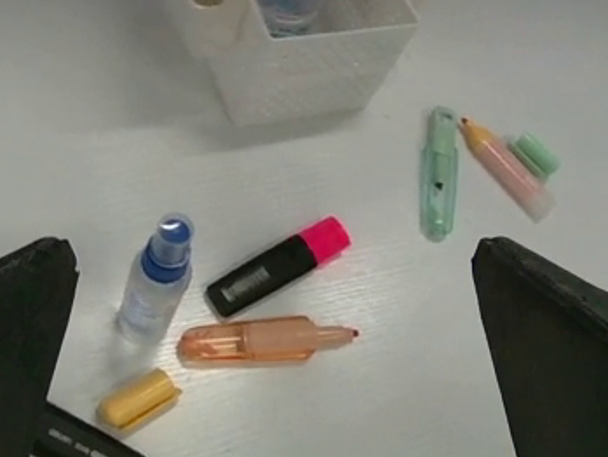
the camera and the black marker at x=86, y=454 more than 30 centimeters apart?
Yes.
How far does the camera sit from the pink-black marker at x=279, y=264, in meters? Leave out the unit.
0.449
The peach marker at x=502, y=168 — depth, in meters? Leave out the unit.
0.557
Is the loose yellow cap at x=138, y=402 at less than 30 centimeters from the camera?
No.
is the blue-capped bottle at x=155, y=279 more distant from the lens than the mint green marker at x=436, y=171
No.
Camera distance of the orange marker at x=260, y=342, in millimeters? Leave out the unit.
423
